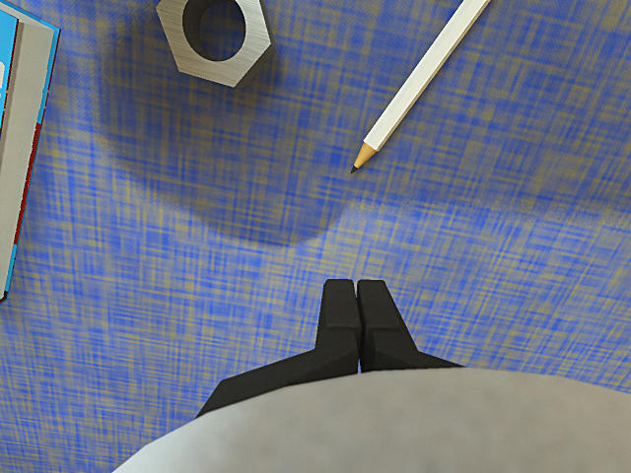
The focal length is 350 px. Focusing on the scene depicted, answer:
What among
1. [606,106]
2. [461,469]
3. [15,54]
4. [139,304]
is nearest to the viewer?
[461,469]

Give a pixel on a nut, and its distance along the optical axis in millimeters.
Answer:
(191, 47), 135 millimeters

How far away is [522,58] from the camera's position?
0.154 meters

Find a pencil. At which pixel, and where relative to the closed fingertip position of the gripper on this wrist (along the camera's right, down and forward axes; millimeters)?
[420,78], offset (35, -86, 57)

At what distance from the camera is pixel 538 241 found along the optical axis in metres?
0.188

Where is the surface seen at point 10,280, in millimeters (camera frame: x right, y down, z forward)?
(-176, 25, 199)

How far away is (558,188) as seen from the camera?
176 millimetres

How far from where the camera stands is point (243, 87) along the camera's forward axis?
156 mm

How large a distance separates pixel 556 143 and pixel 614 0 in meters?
0.059

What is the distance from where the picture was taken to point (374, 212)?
0.598 feet

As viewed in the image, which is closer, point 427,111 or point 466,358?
point 427,111

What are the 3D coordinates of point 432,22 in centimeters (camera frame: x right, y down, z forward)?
(5.0, -9.2, 14.9)

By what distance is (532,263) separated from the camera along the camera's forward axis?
0.193m

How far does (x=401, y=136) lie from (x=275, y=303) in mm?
116

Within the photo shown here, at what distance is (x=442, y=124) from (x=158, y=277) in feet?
0.566

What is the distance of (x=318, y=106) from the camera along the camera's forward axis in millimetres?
162

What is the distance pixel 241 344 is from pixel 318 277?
6.8 cm

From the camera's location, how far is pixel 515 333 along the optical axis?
0.212m

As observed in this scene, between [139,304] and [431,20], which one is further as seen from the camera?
[139,304]
